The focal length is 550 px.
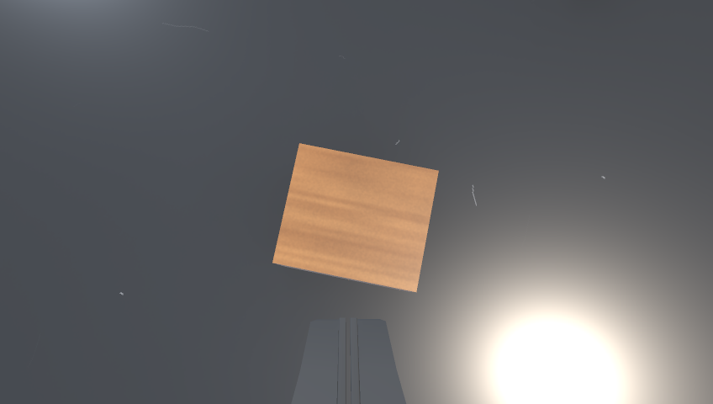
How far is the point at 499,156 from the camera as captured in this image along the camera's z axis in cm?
18.9

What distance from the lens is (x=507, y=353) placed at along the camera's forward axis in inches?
7.05

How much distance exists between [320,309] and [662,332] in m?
0.112

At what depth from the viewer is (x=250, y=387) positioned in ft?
0.584

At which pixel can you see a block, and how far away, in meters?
(356, 218), 0.159 meters

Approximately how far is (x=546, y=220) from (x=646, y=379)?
0.194ft

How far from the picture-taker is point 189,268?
0.184m

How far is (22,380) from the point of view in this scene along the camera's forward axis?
0.586 feet

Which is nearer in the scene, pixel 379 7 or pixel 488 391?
pixel 488 391

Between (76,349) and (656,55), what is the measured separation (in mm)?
222

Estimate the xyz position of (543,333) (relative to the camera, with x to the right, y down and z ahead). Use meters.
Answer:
(0.061, 0.043, 0.180)

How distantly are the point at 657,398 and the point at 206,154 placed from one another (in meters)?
0.168

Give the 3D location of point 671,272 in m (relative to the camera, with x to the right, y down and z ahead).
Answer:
(0.104, 0.023, 0.183)

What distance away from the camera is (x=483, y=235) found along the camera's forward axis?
0.185 metres

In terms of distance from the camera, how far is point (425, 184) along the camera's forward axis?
0.161m

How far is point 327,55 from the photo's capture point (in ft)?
0.641
